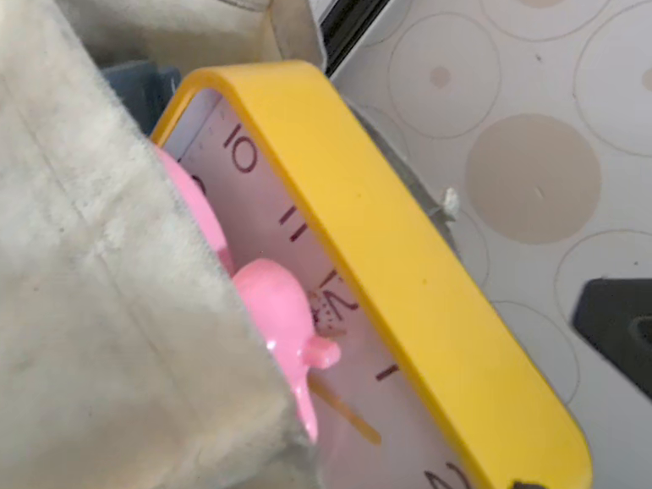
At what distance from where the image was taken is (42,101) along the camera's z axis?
0.130 m

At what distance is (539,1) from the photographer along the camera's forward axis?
1.537 feet

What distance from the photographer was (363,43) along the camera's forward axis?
1.840ft

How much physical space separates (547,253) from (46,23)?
0.472 m

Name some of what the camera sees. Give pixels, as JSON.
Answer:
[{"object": "pink clock", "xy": [282, 322]}]

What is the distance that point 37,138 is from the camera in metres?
0.131

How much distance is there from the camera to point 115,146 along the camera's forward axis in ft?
0.415

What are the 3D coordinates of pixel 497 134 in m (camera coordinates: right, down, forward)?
(0.141, -0.090, 0.516)

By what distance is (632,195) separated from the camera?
0.476 meters

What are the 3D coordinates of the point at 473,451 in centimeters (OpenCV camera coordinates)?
(3.2, 4.4, 14.5)

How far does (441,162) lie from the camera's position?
55.2 cm

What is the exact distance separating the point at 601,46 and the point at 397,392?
1.290 feet

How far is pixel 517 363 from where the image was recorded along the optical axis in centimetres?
17.1
